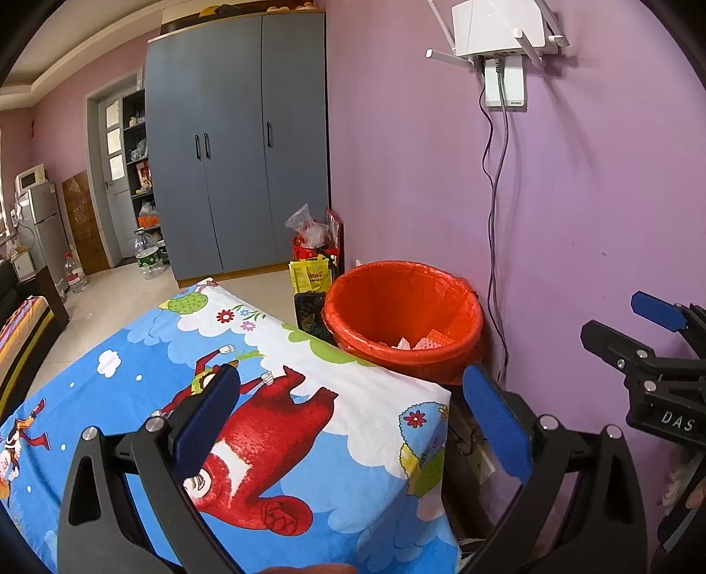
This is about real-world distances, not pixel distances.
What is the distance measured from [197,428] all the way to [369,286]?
0.48m

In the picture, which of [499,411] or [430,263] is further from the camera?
[430,263]

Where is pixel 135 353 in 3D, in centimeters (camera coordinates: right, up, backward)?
(-39.1, -11.5, -36.8)

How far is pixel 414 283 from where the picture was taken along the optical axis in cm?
54.7

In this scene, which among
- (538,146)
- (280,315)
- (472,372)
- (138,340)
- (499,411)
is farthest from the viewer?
(280,315)

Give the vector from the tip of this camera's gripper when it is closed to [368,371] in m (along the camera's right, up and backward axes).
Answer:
(0.023, -0.074, -0.223)

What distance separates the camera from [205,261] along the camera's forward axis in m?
1.71

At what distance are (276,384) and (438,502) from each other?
30.6cm

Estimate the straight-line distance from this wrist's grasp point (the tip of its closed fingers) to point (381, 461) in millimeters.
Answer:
184

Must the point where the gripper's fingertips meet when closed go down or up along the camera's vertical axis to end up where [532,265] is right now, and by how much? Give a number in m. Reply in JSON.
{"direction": "up", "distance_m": 0.070}

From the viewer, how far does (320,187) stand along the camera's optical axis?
169.6cm

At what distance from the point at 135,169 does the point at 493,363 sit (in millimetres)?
2841

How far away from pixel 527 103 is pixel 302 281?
4.035 feet

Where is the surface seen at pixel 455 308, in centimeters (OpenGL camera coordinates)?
(19.8, -3.4, -49.1)

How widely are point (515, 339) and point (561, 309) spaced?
0.11 meters

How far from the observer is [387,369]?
0.36 m

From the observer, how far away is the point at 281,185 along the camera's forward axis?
1618mm

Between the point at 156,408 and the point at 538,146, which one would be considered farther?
the point at 156,408

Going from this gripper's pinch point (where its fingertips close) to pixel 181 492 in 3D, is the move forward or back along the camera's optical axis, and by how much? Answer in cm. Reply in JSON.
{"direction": "back", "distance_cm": 9.0}

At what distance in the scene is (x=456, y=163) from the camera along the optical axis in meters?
0.45

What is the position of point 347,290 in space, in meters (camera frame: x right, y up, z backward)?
(-0.007, 0.000, -0.481)

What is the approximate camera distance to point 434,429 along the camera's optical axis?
27.7 cm

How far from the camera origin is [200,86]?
1119 millimetres

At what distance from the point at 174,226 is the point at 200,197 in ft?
0.91

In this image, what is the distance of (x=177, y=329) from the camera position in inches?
17.00

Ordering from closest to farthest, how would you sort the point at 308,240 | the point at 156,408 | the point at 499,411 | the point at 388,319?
1. the point at 499,411
2. the point at 156,408
3. the point at 388,319
4. the point at 308,240
